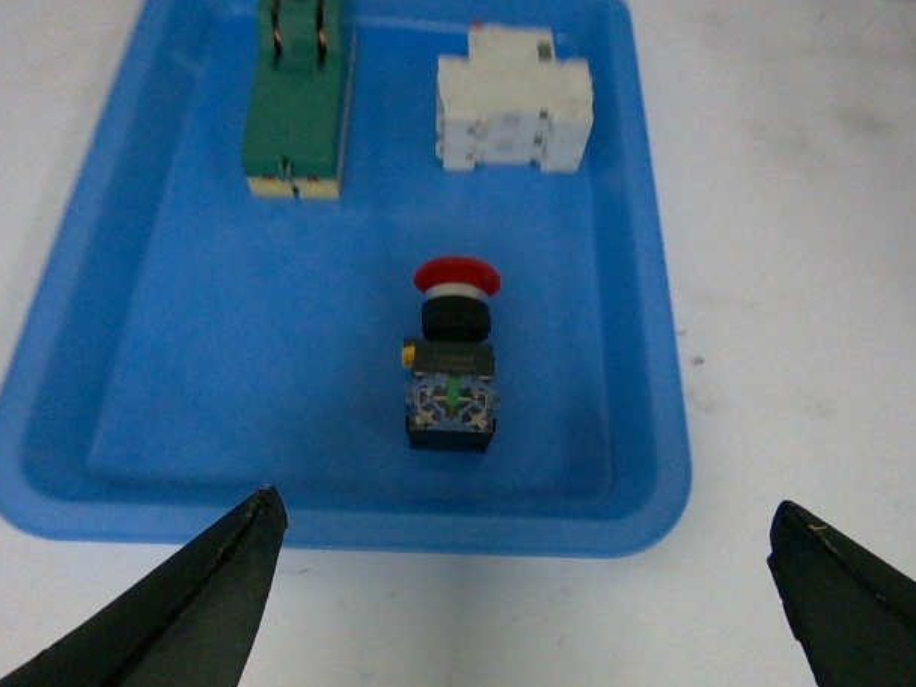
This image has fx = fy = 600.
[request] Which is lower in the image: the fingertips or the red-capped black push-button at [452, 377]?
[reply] the fingertips
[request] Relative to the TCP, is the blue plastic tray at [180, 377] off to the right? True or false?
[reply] false
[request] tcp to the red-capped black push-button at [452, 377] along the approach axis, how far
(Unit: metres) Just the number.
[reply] 0.124
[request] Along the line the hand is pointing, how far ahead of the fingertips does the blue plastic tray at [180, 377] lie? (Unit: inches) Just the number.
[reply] 5.9
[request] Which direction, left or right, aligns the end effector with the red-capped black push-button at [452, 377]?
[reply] left
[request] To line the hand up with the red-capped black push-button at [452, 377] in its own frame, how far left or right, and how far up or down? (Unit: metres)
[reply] left by 0.013, down by 0.051
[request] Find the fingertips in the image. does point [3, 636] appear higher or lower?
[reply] lower
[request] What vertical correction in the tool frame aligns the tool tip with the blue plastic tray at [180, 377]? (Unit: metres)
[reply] down by 0.065
